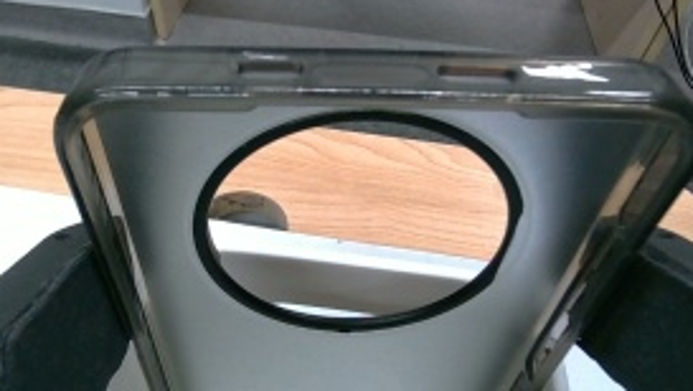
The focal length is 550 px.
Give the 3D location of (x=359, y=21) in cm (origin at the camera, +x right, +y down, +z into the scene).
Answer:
(3.2, -48.8, 156.5)

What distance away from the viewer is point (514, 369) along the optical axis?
96 millimetres

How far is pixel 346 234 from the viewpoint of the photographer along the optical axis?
10.56 inches

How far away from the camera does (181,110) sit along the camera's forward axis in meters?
0.059

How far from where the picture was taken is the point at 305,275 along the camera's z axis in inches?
5.43

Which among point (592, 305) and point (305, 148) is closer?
point (592, 305)

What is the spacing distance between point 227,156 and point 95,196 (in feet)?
0.060

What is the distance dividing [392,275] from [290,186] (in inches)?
6.47

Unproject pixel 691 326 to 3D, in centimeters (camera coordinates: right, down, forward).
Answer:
(4.5, 1.7, 7.5)

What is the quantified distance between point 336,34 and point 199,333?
150.1cm

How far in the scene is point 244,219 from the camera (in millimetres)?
272

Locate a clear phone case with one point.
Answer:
(366, 285)

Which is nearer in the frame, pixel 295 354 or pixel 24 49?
pixel 295 354

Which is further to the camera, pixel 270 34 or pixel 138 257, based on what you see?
pixel 270 34

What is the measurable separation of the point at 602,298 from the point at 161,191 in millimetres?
67

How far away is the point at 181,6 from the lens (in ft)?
5.039

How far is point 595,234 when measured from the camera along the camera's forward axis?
76 mm

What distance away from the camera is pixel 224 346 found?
0.090 metres
